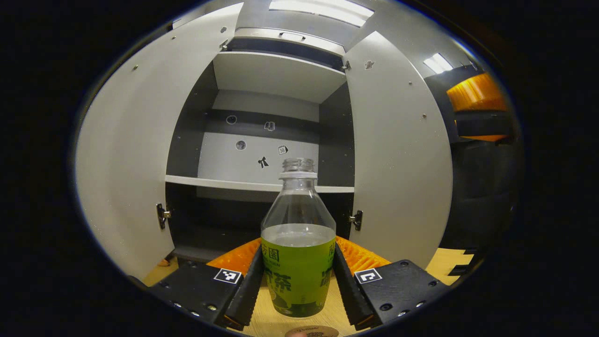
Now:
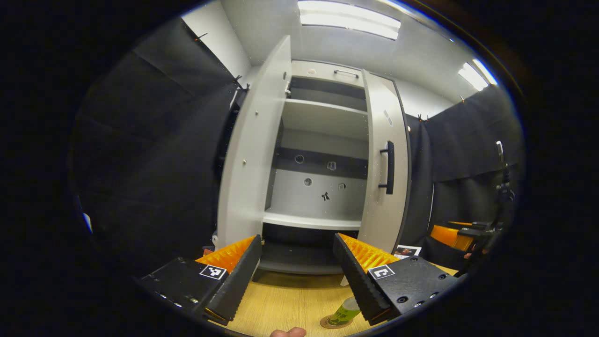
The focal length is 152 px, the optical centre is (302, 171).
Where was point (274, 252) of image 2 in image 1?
[200, 237]
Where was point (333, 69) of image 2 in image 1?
[280, 32]
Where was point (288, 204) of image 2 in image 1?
[218, 170]
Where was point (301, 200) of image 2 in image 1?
[232, 166]
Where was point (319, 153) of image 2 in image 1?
[254, 113]
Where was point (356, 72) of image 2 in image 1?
[304, 35]
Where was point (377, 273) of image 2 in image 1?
on the gripper
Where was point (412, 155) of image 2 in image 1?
hidden
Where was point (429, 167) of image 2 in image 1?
hidden
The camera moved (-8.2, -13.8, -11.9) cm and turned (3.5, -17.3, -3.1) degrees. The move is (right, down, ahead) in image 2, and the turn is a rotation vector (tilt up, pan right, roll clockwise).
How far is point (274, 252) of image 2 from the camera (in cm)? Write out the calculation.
Match in image 1: (200, 237)
Lens distortion: too large to triangulate
Depth ≈ 51.3 cm
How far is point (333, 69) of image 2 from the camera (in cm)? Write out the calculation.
Match in image 1: (280, 32)
Lens distortion: too large to triangulate
Depth ≈ 52.0 cm
